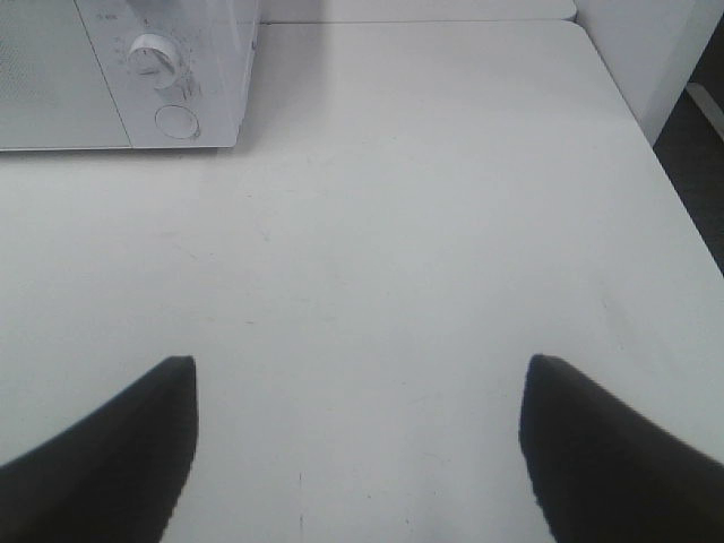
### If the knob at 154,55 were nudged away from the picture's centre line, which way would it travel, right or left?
left

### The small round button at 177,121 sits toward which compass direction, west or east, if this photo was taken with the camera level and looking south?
east

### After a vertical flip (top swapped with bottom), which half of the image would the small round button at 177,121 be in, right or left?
left

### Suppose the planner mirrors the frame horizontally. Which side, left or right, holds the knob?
right

